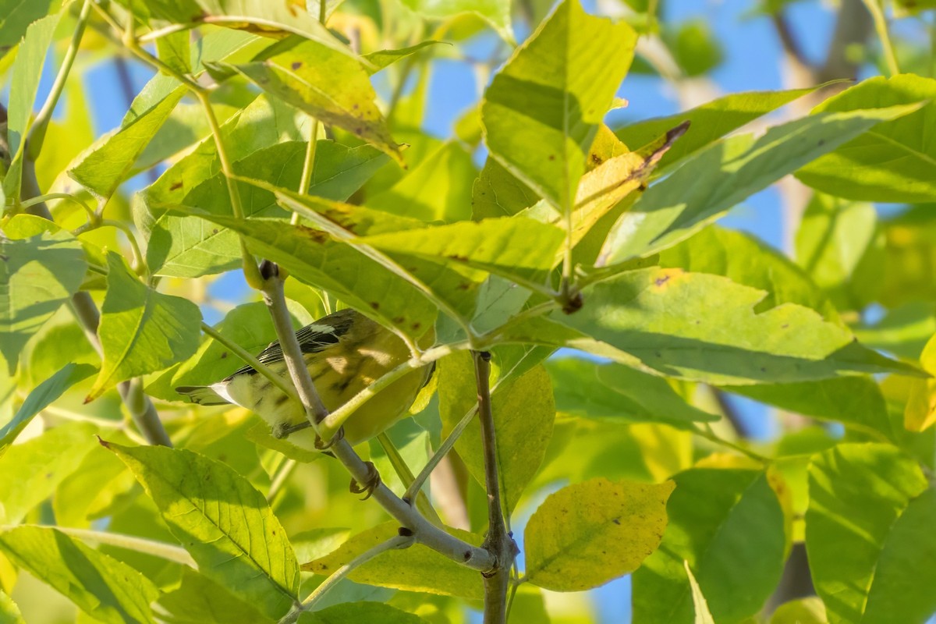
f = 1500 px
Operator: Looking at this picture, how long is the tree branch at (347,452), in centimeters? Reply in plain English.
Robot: It's about 14.1 centimeters long.
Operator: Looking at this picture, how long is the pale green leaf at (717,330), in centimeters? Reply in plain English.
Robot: It's about 12.0 centimeters long.
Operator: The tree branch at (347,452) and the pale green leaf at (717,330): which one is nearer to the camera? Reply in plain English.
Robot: The pale green leaf is nearer the lens.
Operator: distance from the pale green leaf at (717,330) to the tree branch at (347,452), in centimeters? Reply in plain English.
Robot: roughly 15.7 centimeters
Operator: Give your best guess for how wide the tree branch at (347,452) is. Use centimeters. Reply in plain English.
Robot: My estimate is 0.7 centimeters.
